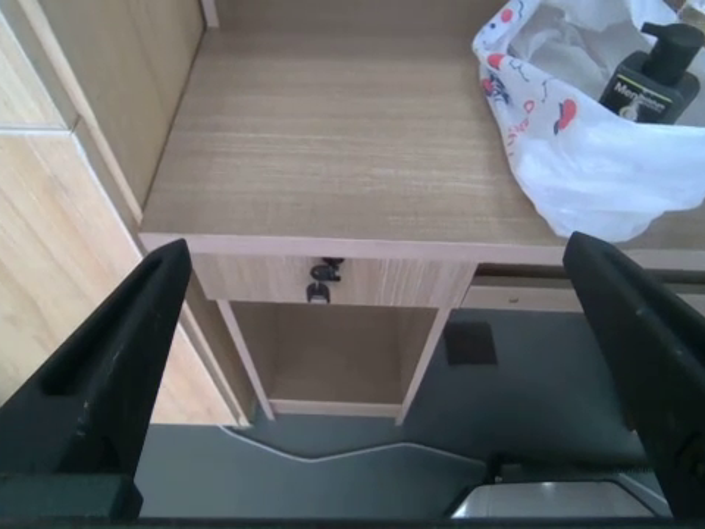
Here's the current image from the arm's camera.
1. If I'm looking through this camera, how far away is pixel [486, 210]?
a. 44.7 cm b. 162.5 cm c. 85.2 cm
a.
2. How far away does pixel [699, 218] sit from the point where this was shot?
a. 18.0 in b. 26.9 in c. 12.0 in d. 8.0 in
a.
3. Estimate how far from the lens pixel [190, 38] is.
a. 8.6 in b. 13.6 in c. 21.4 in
c.
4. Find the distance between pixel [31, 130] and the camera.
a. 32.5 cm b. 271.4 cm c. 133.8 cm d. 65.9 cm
a.
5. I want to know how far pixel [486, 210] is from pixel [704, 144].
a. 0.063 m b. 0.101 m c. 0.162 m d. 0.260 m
c.
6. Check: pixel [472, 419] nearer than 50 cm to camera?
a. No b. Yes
a.
